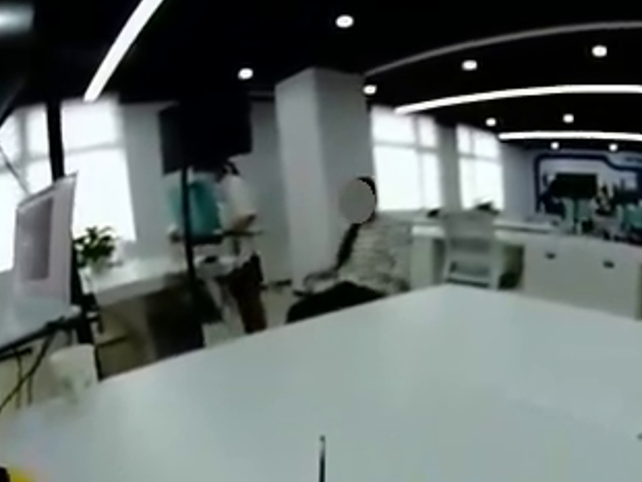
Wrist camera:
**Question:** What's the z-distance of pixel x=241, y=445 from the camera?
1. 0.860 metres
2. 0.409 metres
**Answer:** 2.

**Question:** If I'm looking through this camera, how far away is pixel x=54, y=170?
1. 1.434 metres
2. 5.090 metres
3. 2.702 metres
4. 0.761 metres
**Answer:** 4.

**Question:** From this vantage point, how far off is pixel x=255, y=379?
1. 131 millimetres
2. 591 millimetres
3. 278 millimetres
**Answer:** 2.

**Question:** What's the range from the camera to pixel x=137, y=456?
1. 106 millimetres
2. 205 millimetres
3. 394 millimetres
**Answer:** 3.

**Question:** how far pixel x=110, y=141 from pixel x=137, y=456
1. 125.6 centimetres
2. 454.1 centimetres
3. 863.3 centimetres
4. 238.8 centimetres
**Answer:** 2.

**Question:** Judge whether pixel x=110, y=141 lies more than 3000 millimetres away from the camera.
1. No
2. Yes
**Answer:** 2.

